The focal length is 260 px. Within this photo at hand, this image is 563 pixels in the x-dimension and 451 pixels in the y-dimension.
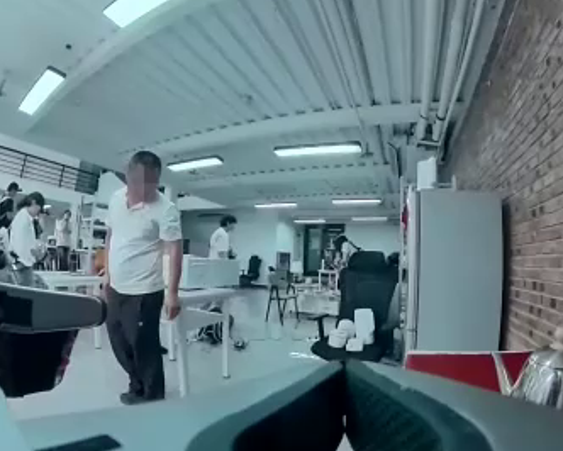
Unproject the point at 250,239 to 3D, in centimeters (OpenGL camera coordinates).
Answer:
(-51.7, -23.4, -430.2)

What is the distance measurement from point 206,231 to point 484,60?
4.62 m

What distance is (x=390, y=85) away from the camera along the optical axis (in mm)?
2344

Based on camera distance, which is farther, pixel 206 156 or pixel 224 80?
pixel 206 156

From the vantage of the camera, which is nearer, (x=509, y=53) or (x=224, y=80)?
(x=509, y=53)

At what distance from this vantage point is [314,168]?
3.96 metres

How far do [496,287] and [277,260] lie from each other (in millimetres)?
3253

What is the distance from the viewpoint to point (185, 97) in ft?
9.73

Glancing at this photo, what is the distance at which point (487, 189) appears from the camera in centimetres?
145.6

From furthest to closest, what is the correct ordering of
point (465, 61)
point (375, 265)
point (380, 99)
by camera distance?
point (380, 99) → point (375, 265) → point (465, 61)

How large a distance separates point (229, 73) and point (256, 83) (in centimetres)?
30.4

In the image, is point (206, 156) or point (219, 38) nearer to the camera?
point (219, 38)

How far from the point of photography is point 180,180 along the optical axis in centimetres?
455.4

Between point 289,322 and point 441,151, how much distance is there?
323.8 cm

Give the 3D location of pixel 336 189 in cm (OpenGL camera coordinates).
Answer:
(87.8, 60.1, -410.7)

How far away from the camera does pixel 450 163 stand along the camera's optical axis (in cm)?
273.0

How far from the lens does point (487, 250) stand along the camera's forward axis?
108.5cm

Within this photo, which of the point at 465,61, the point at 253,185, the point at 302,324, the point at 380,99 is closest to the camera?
the point at 465,61

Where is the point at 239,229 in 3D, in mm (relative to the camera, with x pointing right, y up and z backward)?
(-699, -69, -4414)

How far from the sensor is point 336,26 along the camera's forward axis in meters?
1.75

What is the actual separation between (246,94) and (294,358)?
2894mm

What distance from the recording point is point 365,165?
3.71m

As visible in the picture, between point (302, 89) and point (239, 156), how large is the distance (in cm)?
170.0
